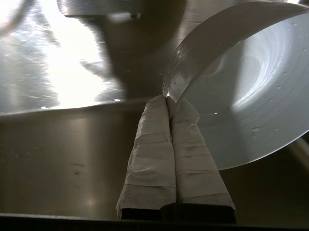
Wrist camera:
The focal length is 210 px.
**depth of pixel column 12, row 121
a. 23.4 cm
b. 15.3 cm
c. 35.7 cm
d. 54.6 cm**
a

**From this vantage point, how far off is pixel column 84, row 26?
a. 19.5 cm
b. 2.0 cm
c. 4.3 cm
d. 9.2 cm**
a

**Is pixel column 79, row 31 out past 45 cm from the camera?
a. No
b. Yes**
a

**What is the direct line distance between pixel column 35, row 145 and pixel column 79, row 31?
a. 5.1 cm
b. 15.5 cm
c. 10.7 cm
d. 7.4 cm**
b

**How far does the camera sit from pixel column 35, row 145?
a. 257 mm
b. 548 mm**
a

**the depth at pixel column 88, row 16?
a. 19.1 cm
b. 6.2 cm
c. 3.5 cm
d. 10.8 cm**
a

